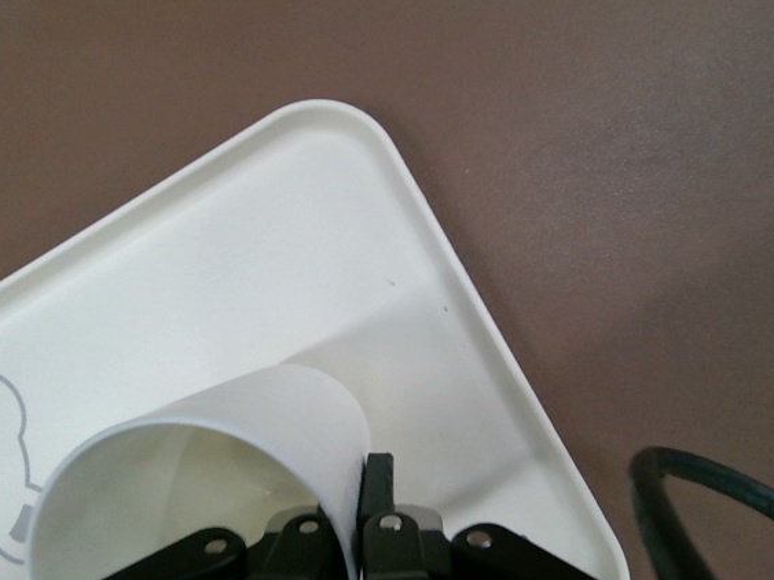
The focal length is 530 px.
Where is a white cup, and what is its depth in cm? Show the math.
Location: (272, 440)
Edge pixels: (46, 486), (358, 488)
Size in the image = √((358 − 46)² + (488 − 486)²) = 312 px
True size ≈ 6.9 cm
Distance from the camera = focal length × true size ÷ size in the image = 530 × 6.9 ÷ 312 = 11.7 cm
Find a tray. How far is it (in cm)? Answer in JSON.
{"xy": [297, 248], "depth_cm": 20.2}
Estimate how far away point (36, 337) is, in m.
0.214
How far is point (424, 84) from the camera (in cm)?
20.2
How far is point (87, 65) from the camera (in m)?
0.220
